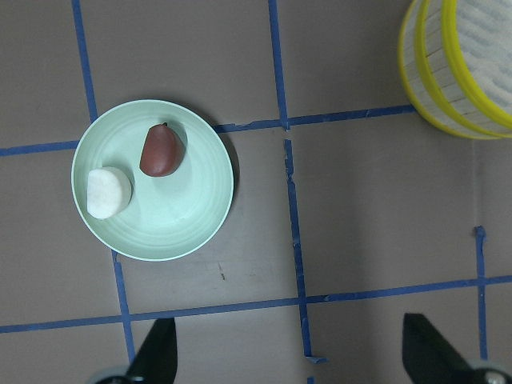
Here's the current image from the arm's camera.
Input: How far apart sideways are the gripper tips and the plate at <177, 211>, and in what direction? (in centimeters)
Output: 12.0 cm to the left.
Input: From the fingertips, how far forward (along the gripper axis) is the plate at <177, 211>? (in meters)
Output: 0.324 m.
